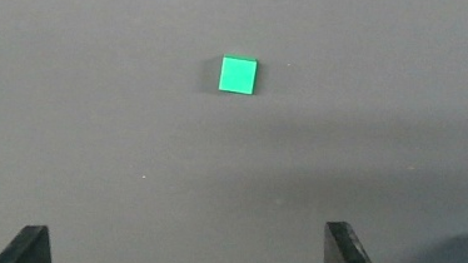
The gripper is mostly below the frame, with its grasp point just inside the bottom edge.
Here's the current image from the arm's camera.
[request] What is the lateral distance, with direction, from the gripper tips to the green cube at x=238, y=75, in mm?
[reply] 29 mm right.
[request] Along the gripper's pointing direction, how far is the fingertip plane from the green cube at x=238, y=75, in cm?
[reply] 36.9 cm.
